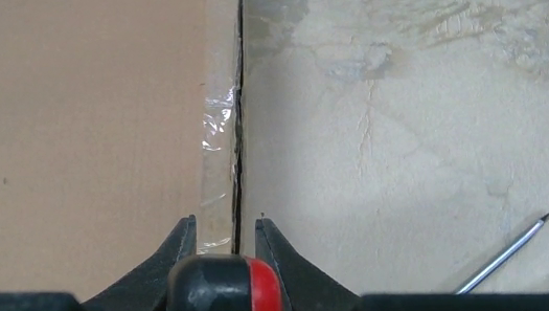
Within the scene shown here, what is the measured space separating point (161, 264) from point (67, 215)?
0.146 m

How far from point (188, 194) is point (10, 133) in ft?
0.342

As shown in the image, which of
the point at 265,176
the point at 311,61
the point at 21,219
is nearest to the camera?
the point at 21,219

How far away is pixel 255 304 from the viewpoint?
0.081 metres

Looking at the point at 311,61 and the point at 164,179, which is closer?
the point at 164,179

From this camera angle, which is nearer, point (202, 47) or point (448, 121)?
point (202, 47)

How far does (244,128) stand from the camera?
283mm

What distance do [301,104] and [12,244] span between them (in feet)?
0.602

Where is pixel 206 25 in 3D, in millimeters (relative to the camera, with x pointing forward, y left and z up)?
(244, 37, 70)

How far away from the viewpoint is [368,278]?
10.46 inches

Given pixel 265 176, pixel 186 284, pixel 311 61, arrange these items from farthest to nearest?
pixel 311 61 > pixel 265 176 > pixel 186 284

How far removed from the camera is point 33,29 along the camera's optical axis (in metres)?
0.244

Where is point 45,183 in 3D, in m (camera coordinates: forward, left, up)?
(0.227, 0.120, -0.015)

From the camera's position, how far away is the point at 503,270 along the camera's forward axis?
26.9cm

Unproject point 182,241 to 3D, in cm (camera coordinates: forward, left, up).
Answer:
(12.1, 2.5, -2.3)

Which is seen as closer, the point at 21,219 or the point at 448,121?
the point at 21,219

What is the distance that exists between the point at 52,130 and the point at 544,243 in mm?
283

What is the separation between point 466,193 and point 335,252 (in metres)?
0.087

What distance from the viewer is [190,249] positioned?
117 mm

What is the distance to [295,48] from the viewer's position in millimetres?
302

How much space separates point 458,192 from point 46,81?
0.246 m

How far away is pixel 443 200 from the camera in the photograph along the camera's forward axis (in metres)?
0.279

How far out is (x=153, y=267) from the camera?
0.100 m
